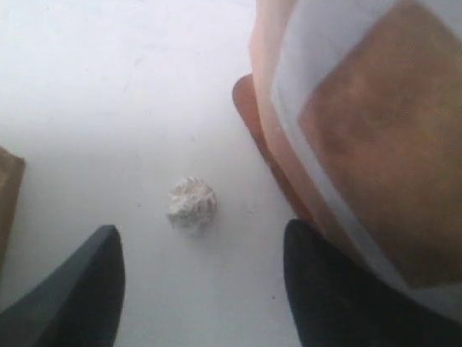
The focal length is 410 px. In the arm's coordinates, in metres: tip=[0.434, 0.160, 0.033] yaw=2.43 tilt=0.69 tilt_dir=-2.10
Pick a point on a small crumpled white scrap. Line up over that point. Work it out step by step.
Small crumpled white scrap: pixel (192, 203)
Where the gripper would land: (200, 265)
Offset right in the image: about -0.003 m
Offset up in the image: about 0.022 m
Image right, in the arm's axes = (cos(yaw), sin(yaw)) = (cos(2.43), sin(2.43)) = (-0.757, 0.653)
Image up, in the arm's axes = (-sin(yaw), cos(yaw)) = (-0.653, -0.757)
Move = offset right * image right + offset up * image up = -0.003 * (-0.757, 0.653) + 0.022 * (-0.653, -0.757) = (-0.012, -0.019) m
New position = tip + move = (0.434, 0.160) + (-0.012, -0.019) = (0.422, 0.141) m
Length of the move = sqrt((-0.012)^2 + (-0.019)^2) = 0.022 m
Lined up to begin with (within 0.02 m)? 0.022 >= 0.02, so no
